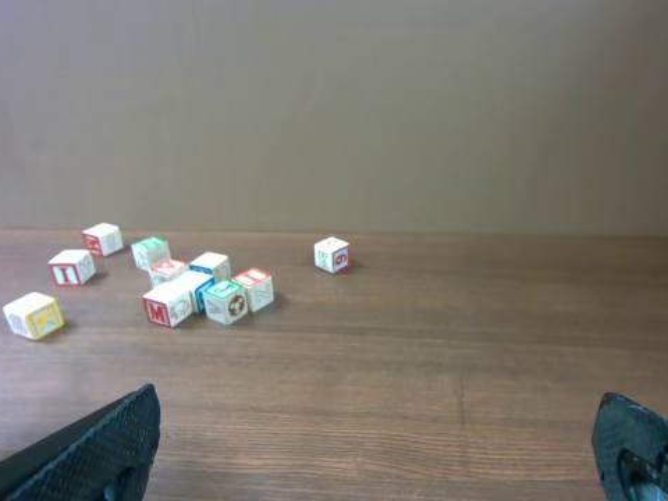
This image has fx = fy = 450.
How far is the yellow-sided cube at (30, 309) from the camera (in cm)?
41.9
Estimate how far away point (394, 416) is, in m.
0.33
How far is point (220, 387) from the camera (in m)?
0.36
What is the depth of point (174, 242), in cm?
60.1
